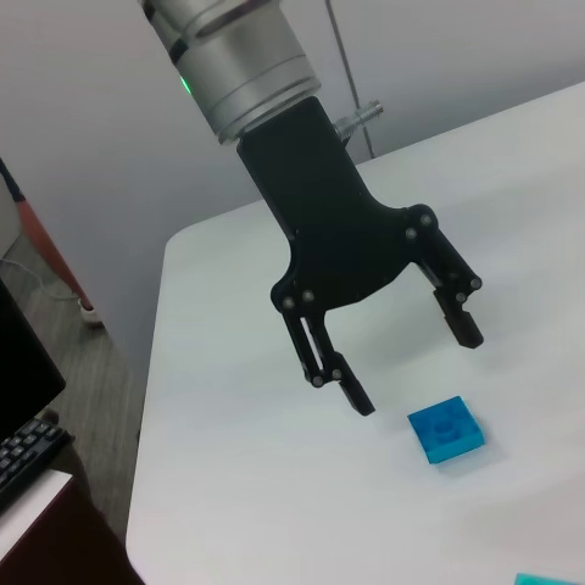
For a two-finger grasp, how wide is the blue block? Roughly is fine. Side to side, the width of the blue block is about 3 centimeters.
